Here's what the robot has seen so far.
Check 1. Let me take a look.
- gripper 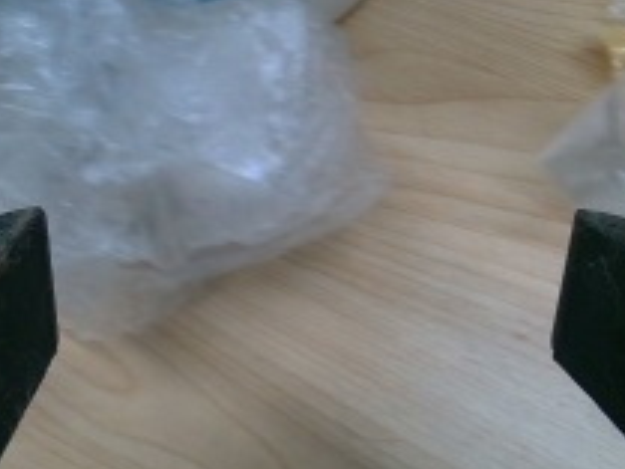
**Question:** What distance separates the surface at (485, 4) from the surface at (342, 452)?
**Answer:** 6.1 inches

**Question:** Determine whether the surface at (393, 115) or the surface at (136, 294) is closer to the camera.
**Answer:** the surface at (136, 294)

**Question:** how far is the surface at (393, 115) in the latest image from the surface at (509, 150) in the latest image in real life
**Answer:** 1.3 inches

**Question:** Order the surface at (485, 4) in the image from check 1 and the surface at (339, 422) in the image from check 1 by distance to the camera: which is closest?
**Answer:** the surface at (339, 422) in the image from check 1

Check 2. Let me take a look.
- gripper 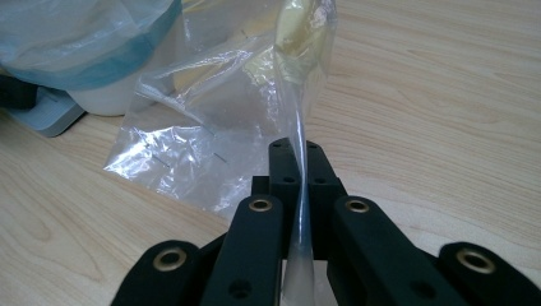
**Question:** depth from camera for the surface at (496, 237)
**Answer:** 6.4 inches

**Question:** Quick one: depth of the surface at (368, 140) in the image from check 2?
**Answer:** 8.2 inches

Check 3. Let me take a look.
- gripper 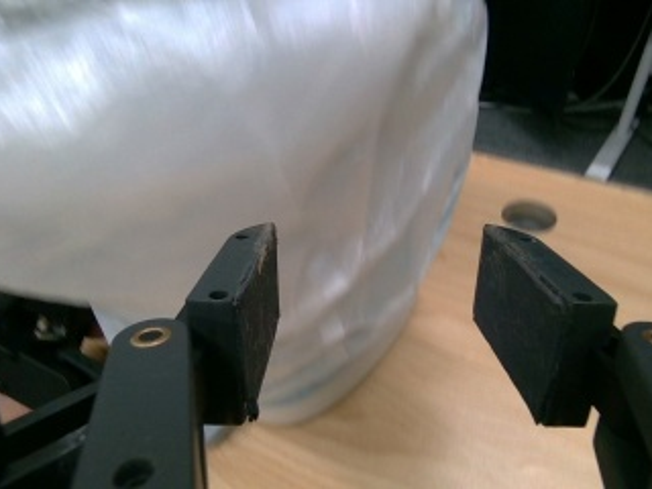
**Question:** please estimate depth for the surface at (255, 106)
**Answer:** 5.2 inches

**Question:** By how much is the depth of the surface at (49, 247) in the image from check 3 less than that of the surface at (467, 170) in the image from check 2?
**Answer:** 1.8 inches

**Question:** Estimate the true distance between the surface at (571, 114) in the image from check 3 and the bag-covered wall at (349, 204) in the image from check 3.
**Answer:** 76.0 inches

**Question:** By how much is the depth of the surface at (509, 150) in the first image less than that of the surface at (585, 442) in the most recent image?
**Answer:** 2.8 inches

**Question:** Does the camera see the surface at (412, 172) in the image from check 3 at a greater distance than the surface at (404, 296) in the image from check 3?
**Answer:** nope

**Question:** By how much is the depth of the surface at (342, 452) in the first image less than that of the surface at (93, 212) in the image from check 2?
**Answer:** 1.6 inches

